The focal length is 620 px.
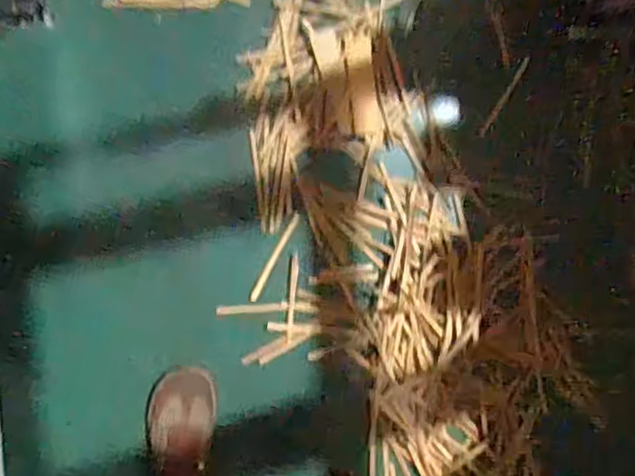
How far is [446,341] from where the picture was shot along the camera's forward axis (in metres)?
0.942

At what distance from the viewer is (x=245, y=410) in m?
0.948

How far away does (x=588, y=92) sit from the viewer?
922 millimetres

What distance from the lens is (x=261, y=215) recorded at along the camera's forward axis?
3.104 ft

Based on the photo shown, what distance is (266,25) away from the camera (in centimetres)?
92.5

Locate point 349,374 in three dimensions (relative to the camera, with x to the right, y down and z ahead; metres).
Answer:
(0.050, 0.212, 0.958)

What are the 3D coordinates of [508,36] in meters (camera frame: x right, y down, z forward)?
(0.287, -0.304, 0.924)

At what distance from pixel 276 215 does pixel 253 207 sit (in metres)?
0.038

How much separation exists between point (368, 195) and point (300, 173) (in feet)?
0.356

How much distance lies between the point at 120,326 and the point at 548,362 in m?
0.671

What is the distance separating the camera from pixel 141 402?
0.929 metres

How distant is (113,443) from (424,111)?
2.248ft

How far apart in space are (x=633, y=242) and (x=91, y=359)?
2.767 feet

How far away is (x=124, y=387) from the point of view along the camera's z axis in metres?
0.929

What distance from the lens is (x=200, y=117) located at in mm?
933

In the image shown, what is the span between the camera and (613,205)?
946 mm

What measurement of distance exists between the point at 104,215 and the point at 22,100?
0.670 ft

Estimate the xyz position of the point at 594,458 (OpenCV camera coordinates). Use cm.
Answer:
(43.3, 34.5, 96.2)
